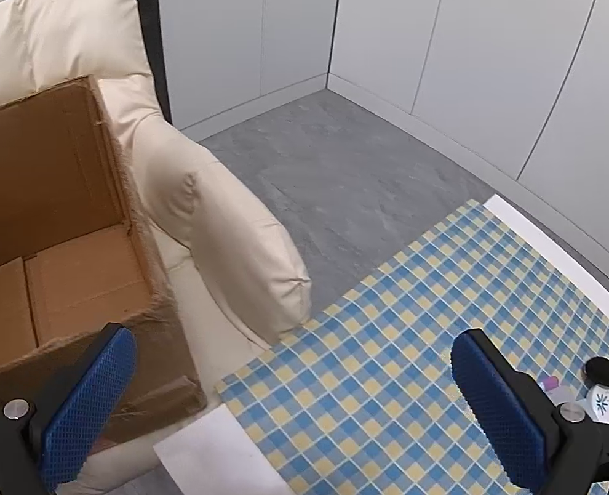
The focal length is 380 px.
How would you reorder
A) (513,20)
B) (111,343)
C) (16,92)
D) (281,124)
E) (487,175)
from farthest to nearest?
(281,124)
(487,175)
(513,20)
(16,92)
(111,343)

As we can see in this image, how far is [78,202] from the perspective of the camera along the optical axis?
39.4 cm

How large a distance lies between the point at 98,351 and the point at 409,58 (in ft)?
4.55

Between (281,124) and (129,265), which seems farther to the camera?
(281,124)

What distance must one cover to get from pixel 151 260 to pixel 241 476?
20.0 cm

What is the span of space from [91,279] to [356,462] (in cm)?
35.0

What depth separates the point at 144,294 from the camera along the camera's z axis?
1.323 ft

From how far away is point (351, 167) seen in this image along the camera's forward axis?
124.0 cm

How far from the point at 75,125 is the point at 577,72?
1.19 m

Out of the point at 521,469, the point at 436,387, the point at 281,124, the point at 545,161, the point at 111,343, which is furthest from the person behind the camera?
the point at 281,124

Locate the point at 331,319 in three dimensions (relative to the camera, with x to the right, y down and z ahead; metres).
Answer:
(0.027, 0.071, 0.368)

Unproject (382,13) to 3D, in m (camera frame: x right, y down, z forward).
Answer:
(0.293, -0.837, 1.158)

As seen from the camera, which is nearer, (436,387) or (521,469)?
(521,469)

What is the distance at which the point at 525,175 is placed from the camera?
111.8cm

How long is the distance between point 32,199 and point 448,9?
48.30 inches

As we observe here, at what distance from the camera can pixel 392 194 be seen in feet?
3.85

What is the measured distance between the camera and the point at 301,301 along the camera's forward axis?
1.155ft

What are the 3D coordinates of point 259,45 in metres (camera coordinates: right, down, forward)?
(-0.152, -0.688, 1.160)

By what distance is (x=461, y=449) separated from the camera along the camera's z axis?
291 millimetres

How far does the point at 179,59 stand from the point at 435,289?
0.98 metres

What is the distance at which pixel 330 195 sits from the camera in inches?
45.15

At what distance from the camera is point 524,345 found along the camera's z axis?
14.24 inches

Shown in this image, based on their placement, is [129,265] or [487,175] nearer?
[129,265]
